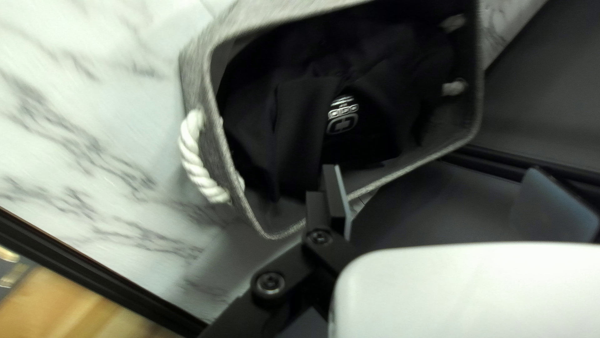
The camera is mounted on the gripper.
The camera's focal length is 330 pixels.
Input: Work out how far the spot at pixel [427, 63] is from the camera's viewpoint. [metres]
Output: Close to 0.376 metres.
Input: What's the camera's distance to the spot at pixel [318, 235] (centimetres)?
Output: It's roughly 10.6 centimetres from the lens.
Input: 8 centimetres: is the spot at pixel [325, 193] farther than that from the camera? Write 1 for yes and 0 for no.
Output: 1
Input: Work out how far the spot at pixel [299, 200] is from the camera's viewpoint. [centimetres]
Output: About 36.5 centimetres.
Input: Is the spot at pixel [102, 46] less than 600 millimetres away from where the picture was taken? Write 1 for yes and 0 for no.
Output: 1
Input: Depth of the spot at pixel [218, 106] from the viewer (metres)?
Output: That's 0.332 metres.
